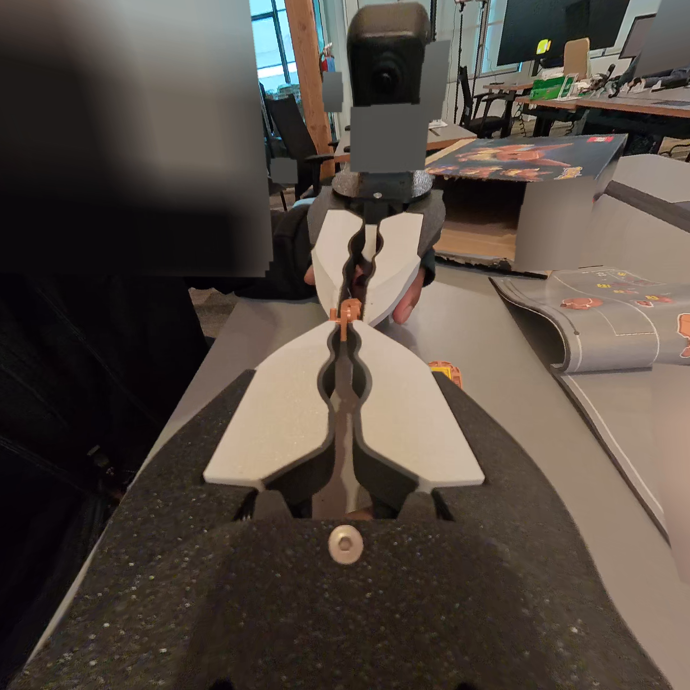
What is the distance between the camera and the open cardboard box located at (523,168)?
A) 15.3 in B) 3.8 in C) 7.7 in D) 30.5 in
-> A)
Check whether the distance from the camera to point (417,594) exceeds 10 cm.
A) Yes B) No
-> B)
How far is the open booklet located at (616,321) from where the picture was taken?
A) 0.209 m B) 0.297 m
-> A)
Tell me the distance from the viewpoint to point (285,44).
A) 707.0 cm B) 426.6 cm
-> B)
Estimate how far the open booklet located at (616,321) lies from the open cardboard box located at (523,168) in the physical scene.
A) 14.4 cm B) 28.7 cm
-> B)
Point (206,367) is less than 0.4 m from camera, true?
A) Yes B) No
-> A)
